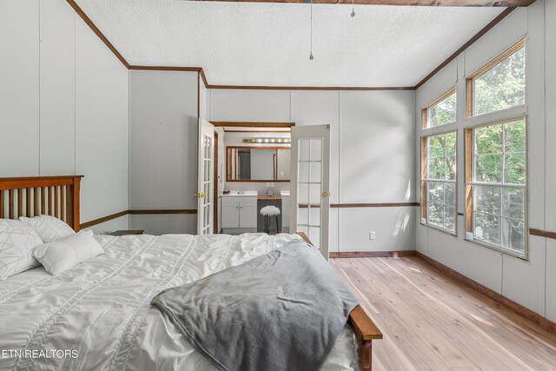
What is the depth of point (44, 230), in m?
1.778
